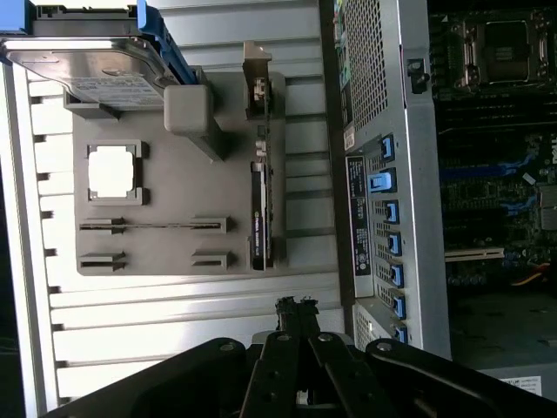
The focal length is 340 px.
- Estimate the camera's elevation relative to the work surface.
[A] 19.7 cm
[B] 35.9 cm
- B
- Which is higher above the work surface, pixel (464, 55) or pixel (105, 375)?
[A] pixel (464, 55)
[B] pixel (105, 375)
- A
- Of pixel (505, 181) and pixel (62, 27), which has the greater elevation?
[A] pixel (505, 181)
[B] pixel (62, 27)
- B
